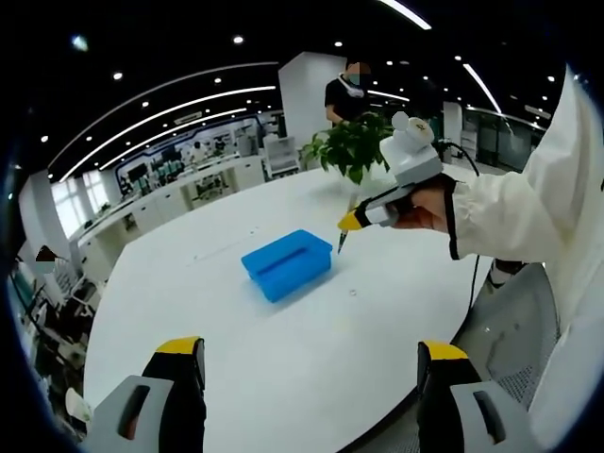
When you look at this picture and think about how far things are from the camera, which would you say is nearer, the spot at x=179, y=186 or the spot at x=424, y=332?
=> the spot at x=424, y=332
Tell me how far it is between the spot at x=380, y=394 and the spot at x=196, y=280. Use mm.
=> 474 mm
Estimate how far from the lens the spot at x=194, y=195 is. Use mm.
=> 3561 mm
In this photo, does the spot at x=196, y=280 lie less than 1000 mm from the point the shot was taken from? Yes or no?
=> yes
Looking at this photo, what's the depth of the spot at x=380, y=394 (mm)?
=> 199 mm
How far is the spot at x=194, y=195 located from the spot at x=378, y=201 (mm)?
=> 4292 mm
